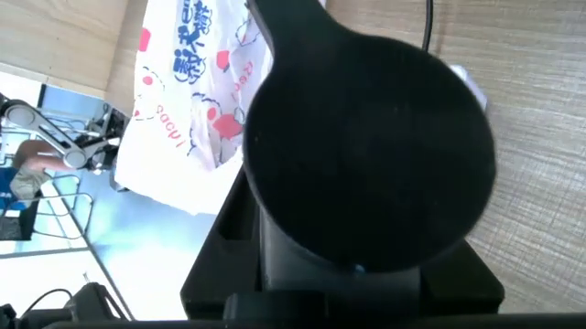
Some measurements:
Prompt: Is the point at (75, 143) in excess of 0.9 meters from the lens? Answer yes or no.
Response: Yes

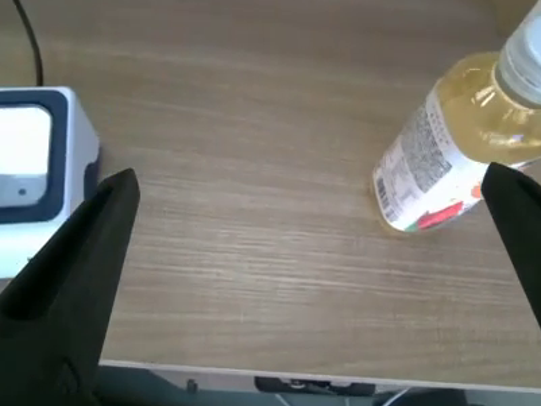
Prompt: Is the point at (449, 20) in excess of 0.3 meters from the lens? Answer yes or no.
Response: Yes

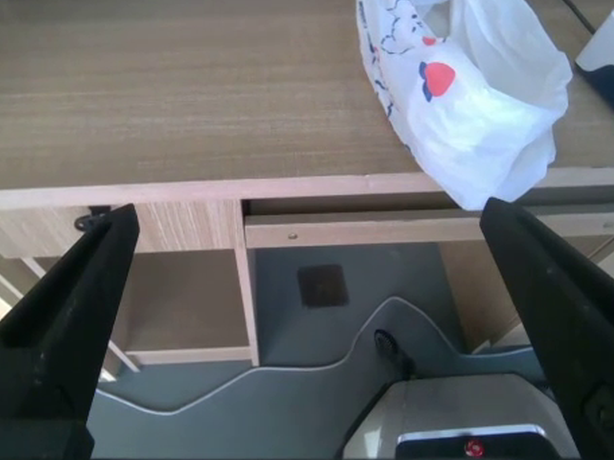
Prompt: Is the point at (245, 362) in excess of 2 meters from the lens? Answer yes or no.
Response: No

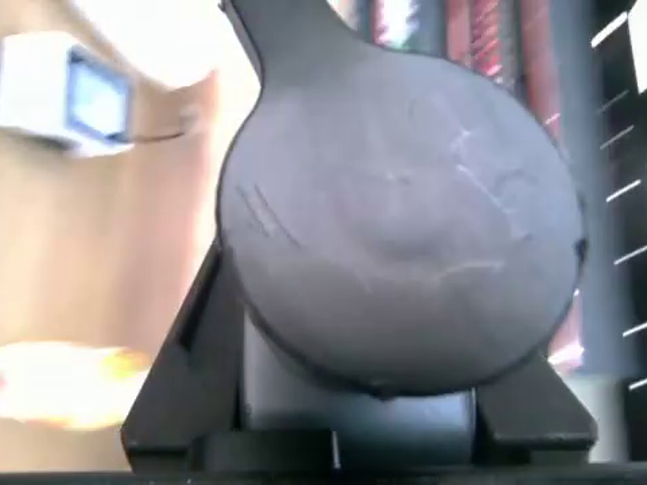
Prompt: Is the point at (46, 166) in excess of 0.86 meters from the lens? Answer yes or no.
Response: No

